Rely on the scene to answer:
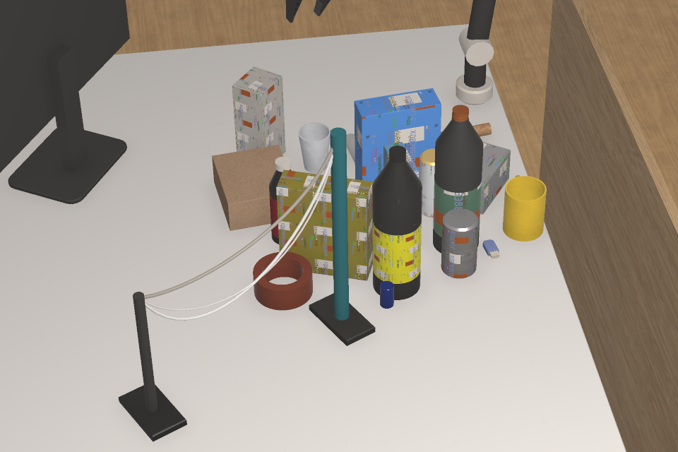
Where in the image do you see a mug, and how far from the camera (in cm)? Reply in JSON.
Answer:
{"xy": [524, 208], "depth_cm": 318.8}

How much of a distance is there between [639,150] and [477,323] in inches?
19.15

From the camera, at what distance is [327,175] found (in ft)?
9.322

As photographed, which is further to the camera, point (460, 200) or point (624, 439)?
point (624, 439)

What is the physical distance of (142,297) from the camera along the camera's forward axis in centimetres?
272.4

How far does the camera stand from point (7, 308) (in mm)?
3116

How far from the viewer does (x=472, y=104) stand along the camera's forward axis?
358.1 centimetres

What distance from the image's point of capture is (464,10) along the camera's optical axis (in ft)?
16.957

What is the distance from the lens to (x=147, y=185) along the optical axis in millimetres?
3391

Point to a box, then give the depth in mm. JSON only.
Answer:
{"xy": [394, 126], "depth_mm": 3245}

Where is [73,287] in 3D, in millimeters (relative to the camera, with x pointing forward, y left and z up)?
(3158, 496, -114)

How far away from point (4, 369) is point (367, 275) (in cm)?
68.3

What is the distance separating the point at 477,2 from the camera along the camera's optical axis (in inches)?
135.82

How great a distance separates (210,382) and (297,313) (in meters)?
0.230

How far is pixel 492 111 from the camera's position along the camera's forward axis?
3.568 metres

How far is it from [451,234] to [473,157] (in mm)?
147

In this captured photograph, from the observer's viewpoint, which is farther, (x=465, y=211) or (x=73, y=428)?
(x=465, y=211)

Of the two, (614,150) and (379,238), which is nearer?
(379,238)

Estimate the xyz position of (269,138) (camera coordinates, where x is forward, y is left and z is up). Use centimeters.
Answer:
(338.9, 13.9, 17.6)
